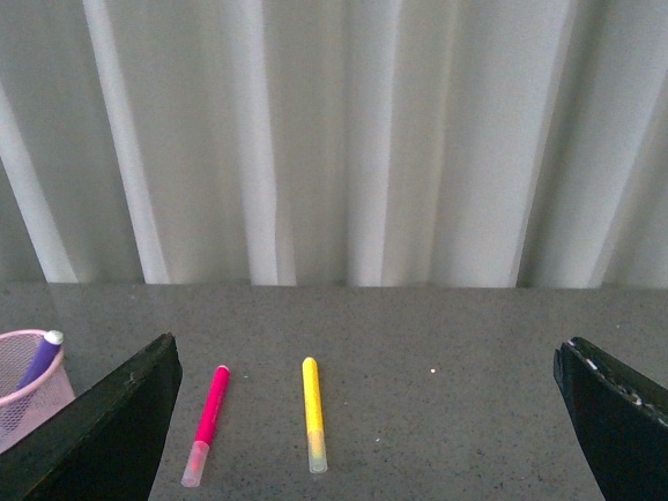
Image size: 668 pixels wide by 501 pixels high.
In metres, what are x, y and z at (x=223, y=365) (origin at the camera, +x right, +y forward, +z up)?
(-0.119, 0.494, -0.124)

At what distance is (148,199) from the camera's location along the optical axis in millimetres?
573

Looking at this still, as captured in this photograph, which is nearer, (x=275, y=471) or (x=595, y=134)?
(x=275, y=471)

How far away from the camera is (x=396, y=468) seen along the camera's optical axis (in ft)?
1.306

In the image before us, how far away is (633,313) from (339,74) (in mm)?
483

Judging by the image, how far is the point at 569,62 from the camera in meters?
0.518

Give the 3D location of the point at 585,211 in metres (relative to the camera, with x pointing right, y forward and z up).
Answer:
(0.326, 0.601, 0.050)

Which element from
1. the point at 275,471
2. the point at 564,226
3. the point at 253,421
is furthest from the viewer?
the point at 564,226

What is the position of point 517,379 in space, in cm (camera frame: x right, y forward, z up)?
(19.5, 49.4, -13.7)

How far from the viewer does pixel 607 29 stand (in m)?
0.503

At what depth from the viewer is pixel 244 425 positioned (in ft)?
1.432

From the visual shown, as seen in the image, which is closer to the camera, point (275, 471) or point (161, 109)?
point (275, 471)

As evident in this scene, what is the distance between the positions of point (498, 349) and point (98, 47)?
0.552 m

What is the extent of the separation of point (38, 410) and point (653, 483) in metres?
0.411

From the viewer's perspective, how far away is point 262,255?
0.640 meters

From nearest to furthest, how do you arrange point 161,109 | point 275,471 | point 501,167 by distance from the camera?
1. point 275,471
2. point 161,109
3. point 501,167

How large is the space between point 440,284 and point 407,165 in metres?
0.206

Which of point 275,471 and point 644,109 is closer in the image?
point 275,471

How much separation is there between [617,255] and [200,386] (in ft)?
1.929

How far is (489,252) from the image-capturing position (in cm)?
64.3

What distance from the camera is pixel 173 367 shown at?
0.098 meters

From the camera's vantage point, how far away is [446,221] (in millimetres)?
640

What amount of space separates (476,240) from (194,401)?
416 millimetres
